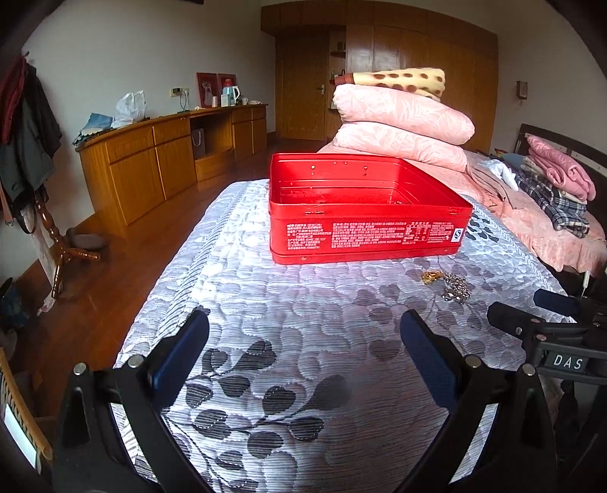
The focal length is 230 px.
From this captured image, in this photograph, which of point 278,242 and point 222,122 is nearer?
point 278,242

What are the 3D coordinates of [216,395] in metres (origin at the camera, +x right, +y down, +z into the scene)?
(-0.059, 0.098, 0.126)

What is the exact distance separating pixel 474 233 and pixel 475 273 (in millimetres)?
122

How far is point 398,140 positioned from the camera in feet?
2.868

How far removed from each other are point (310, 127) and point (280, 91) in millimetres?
883

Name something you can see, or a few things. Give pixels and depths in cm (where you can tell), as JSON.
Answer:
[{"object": "coat stand", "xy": [49, 227]}, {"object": "quilted grey bedspread", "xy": [288, 325], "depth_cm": 18.0}, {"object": "open red tin box", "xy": [364, 212], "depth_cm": 21.6}, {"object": "wooden cabinet", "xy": [151, 162], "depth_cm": 122.2}]

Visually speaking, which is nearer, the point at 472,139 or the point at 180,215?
the point at 180,215

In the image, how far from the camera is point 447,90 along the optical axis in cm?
227.9

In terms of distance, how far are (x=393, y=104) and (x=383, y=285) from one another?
90.8 centimetres

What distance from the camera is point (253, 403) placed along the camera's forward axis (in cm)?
12.5

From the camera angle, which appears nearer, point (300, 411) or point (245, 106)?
point (300, 411)

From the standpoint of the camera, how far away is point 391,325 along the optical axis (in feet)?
0.589

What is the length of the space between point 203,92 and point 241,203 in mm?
2497

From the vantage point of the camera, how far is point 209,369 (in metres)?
0.142

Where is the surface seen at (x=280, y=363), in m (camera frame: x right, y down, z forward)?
(-0.018, 0.082, 0.152)

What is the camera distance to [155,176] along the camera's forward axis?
1291 millimetres

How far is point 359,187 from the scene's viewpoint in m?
0.435

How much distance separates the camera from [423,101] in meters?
0.765
